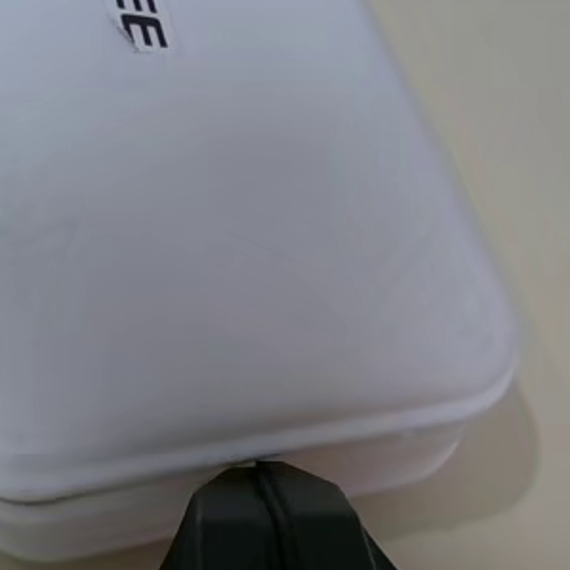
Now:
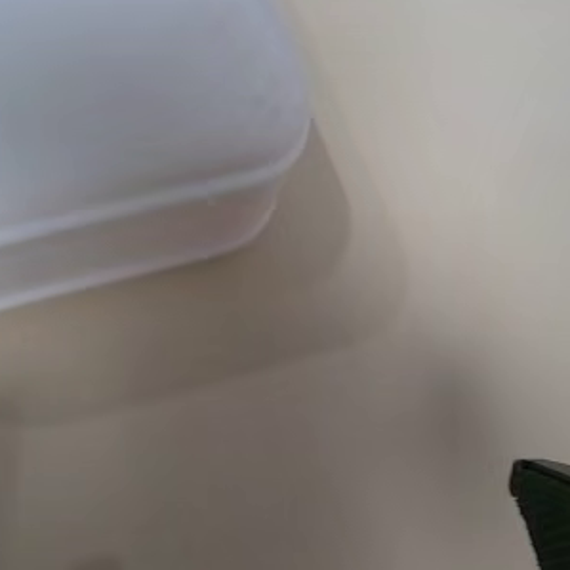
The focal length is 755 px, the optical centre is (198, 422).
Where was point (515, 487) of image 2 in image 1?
on the gripper
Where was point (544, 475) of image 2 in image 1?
on the gripper
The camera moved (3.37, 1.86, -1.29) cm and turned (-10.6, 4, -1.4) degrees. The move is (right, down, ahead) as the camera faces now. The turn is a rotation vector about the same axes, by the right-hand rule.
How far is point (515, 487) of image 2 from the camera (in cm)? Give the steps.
In image 1: it moves with the camera, so can't triangulate
Depth ≈ 10.1 cm
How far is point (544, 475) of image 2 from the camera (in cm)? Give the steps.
In image 1: it moves with the camera, so can't triangulate
Depth ≈ 9.3 cm
